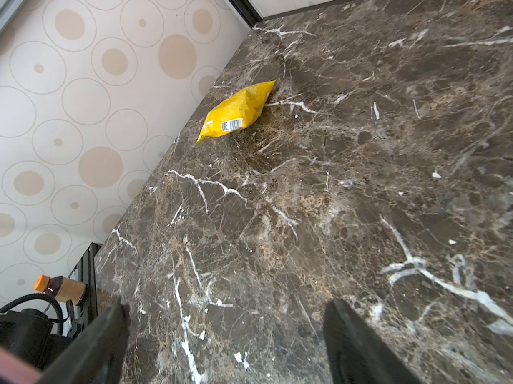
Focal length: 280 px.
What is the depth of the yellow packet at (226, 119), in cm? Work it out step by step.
True span ~ 14.4 cm
Endpoints: (199, 136), (270, 92)
Span in pixels = sqrt((270 - 199)**2 + (136 - 92)**2) = 84 px
Distance = focal length * true span / span in pixels = 280 * 14.4 / 84 = 48.0 cm
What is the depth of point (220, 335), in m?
0.319
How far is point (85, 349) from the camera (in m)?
0.079
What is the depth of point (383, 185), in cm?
27.4
